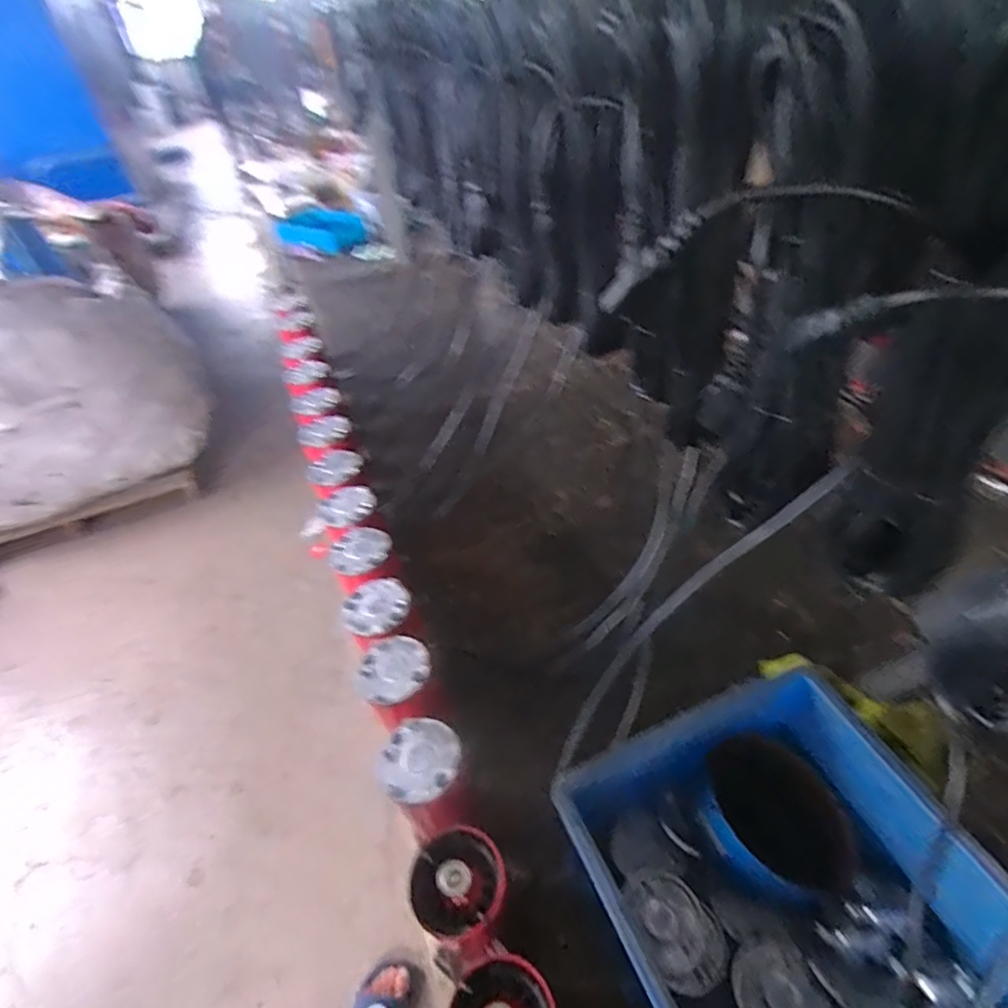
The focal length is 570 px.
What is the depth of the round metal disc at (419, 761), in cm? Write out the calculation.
Edge pixels: (419, 718), (419, 805)
Real size ≈ 8.0 cm
Size in the image = 805 − 718 = 87 px
Depth = focal length × real size / size in the image = 570 × 8.0 / 87 = 52.4 cm
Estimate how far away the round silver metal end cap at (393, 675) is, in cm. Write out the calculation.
Edge pixels: (357, 671), (431, 670)
Real size ≈ 7.8 cm
Size in the image = √((431 − 357)² + (671 − 670)²) = 74 px
Depth = focal length × real size / size in the image = 570 × 7.8 / 74 = 60.1 cm
